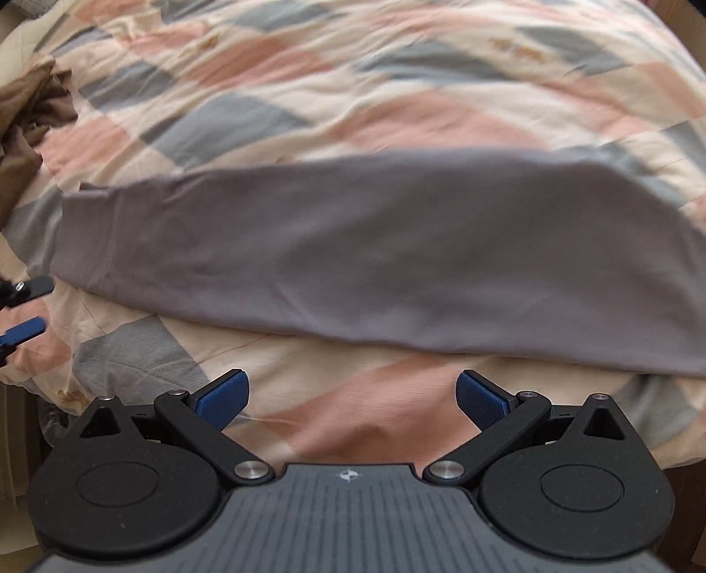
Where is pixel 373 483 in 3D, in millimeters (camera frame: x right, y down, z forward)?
(4, 34, 54)

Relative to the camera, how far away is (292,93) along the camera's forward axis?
1.046 ft

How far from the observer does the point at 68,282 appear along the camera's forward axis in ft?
0.895

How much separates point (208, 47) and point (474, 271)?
0.490 metres

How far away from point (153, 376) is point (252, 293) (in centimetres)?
11.8

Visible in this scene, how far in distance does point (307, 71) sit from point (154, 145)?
8.12 inches

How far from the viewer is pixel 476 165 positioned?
23.1 centimetres

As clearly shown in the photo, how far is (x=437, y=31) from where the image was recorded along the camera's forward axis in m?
0.340

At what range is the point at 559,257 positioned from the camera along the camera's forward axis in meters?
0.229

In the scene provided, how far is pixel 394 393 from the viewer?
224 millimetres

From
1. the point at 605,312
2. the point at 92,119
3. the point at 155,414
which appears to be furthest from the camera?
the point at 92,119

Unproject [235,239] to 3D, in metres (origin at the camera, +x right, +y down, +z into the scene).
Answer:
(-0.094, -0.049, 0.260)

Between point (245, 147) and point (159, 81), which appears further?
point (159, 81)

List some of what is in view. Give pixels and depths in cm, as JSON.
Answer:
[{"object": "checked quilt", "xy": [308, 89], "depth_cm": 32.5}]

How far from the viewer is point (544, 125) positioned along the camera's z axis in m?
0.279

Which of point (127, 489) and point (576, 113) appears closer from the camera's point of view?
point (127, 489)

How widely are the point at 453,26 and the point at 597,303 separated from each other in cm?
42.0

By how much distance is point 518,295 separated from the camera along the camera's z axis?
230mm
